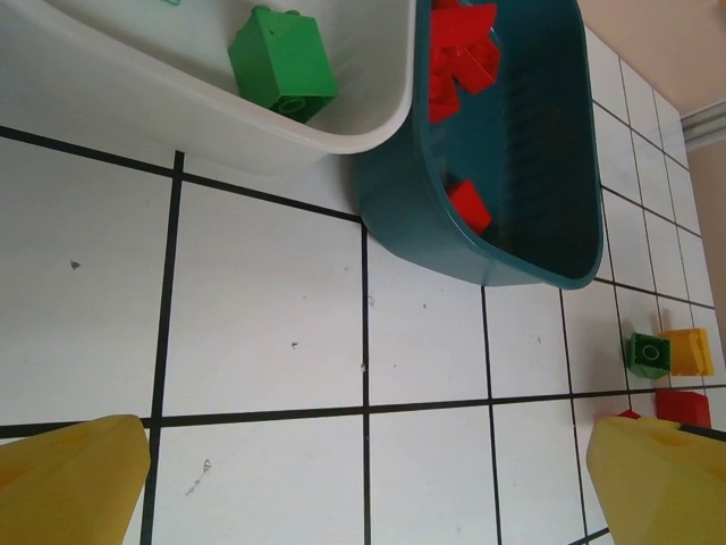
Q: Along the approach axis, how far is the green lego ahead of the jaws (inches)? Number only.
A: 5.6
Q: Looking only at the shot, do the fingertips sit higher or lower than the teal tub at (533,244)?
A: Lower.
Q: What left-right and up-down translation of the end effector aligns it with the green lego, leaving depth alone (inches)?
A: left 1.4, up 2.7
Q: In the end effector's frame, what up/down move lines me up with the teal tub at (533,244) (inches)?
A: down 1.8
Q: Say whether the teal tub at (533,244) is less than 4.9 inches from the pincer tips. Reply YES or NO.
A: NO.
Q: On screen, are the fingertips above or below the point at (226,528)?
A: Above.
